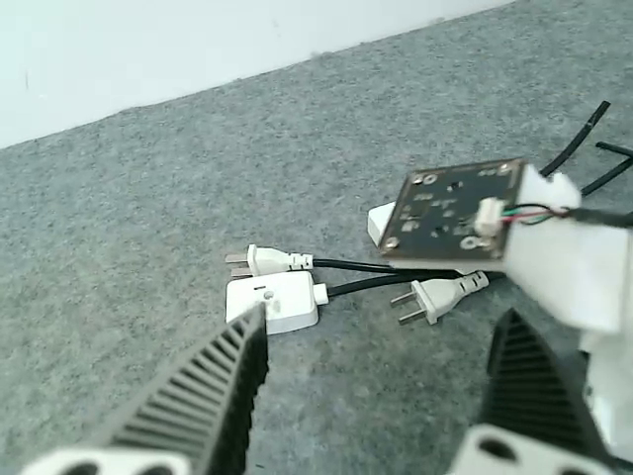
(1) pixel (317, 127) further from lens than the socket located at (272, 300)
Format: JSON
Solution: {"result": true}
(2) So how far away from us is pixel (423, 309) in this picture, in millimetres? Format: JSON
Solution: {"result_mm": 235}
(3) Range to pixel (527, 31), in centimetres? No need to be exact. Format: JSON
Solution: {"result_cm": 38}
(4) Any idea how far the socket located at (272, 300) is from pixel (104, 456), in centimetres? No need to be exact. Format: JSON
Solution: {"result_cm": 17}
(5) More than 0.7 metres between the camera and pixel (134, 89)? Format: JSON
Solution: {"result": false}
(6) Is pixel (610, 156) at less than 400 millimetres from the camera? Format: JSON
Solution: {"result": true}
